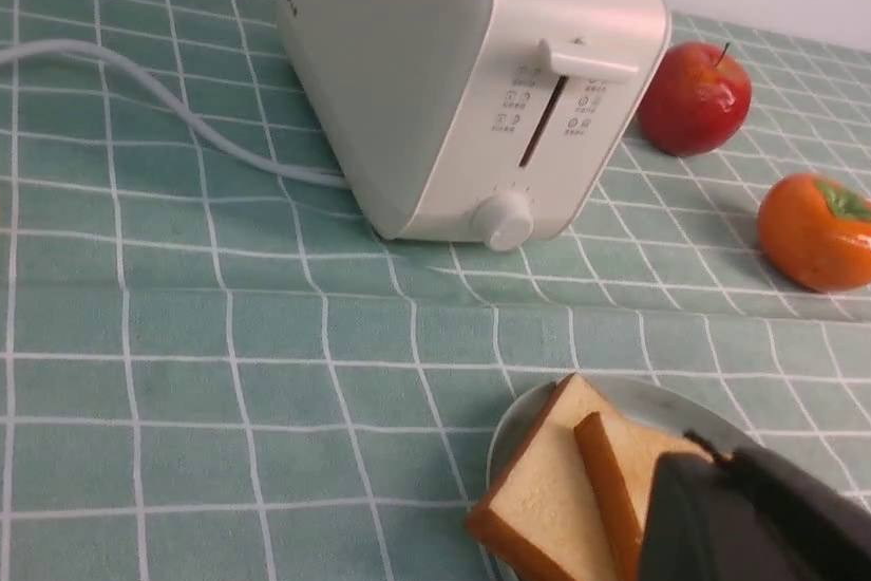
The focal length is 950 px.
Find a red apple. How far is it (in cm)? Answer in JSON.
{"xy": [696, 100], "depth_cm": 66.9}
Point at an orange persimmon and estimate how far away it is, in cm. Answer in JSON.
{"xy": [824, 232], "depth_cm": 60.0}
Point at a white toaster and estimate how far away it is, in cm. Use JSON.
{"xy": [443, 66], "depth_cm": 44.1}
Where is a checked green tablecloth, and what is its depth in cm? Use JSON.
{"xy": [190, 436], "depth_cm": 39.5}
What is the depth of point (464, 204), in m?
0.502
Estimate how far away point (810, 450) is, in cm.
51.8
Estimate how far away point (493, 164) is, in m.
0.487
